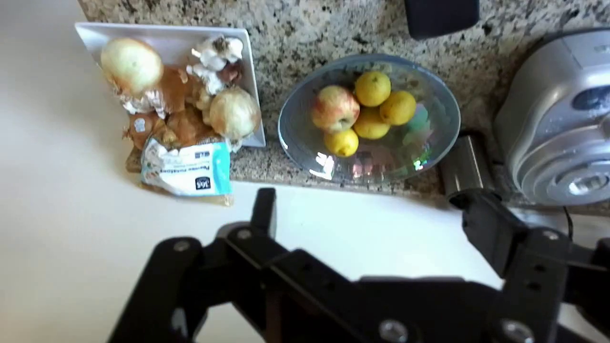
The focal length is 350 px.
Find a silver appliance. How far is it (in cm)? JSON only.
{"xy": [533, 95], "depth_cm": 52.5}
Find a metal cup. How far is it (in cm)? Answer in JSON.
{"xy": [464, 164], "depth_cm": 65.6}
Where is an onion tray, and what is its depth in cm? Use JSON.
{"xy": [255, 90], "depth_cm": 61.5}
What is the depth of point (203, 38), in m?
0.553
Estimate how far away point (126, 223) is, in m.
0.689
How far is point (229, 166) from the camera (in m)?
0.694
